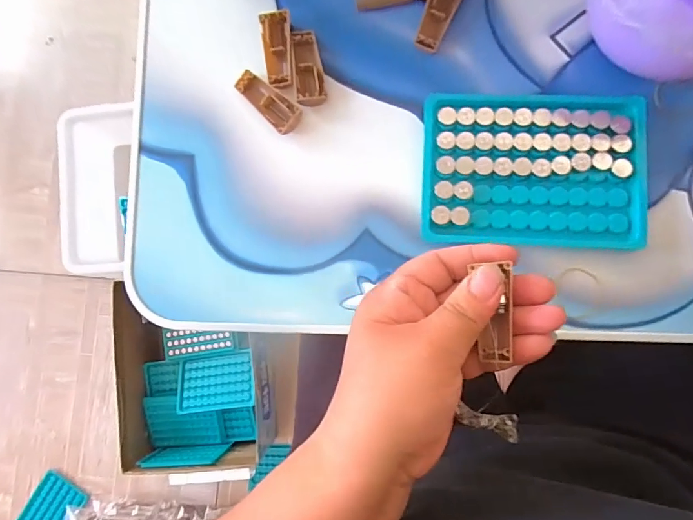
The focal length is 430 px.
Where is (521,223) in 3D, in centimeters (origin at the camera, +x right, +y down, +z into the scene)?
(10.8, -2.3, 26.4)

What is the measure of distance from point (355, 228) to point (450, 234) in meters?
0.061

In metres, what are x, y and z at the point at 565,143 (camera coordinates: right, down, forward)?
(0.133, -0.071, 0.260)

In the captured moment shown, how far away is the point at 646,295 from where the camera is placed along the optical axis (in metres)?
0.265

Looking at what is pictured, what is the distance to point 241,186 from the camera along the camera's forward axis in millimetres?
285

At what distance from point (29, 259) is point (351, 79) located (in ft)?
2.802

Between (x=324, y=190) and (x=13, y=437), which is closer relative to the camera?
(x=324, y=190)

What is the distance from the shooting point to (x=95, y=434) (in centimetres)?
80.7

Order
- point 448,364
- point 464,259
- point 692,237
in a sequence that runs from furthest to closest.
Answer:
1. point 692,237
2. point 464,259
3. point 448,364

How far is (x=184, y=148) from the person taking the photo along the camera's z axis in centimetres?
29.4

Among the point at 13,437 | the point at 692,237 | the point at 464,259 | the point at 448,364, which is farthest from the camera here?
the point at 13,437

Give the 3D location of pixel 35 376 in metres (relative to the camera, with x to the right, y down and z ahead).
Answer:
(-0.606, 0.227, 0.835)

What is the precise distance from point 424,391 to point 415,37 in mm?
227

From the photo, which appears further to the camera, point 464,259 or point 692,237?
point 692,237

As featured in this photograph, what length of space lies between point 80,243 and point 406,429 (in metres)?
0.743

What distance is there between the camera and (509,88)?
282 millimetres

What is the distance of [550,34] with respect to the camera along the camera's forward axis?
283 mm

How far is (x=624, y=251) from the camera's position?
0.264 m

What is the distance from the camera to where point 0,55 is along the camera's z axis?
35.55 inches

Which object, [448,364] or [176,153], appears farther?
[176,153]

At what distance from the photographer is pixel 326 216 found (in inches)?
11.03

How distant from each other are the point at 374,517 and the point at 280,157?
0.703ft

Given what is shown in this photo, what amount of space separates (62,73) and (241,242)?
92.4 centimetres
